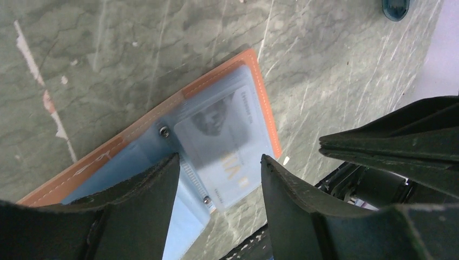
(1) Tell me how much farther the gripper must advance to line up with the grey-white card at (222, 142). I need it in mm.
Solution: Something like 12 mm.
